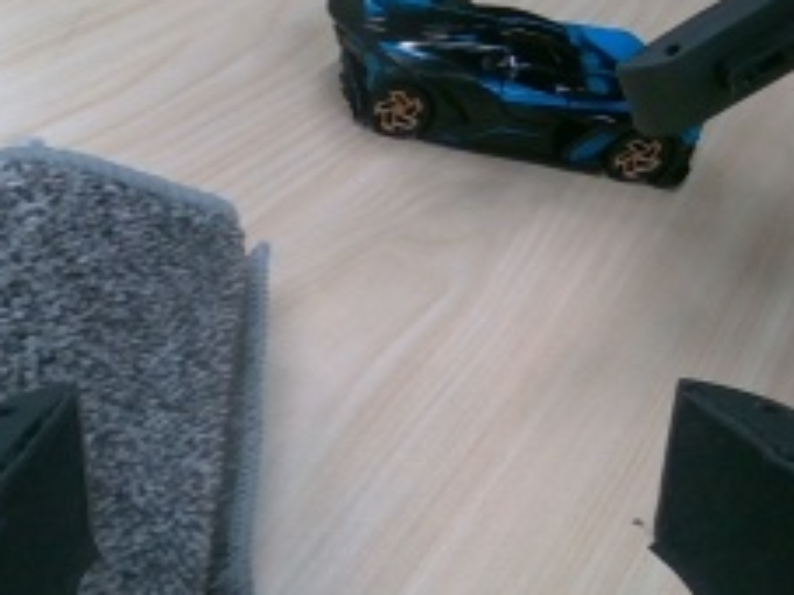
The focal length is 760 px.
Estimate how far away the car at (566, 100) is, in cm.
27.6
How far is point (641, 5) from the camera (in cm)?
38.5
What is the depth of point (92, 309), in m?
0.149
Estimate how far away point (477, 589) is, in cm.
17.7
